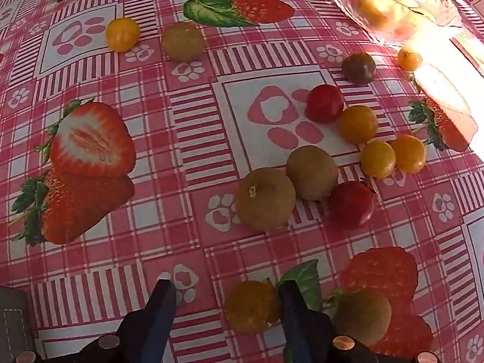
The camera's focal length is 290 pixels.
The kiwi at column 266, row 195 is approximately 2.4 centimeters in width.
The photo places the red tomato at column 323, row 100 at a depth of 13.6 centimeters.
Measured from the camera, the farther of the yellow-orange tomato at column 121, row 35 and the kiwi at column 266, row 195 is the yellow-orange tomato.
